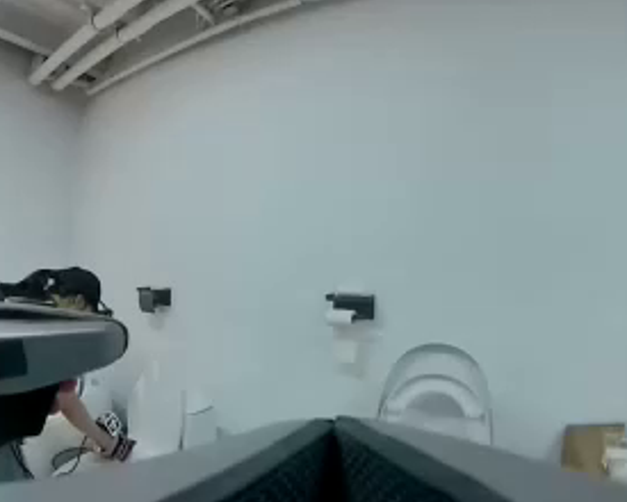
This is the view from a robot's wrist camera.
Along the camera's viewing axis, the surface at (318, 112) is 1.4 m out.
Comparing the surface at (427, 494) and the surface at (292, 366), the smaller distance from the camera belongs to the surface at (427, 494).
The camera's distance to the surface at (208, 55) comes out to 1.8 m.
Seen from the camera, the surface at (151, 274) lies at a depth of 1.9 m.
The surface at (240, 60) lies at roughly 1.7 m from the camera.
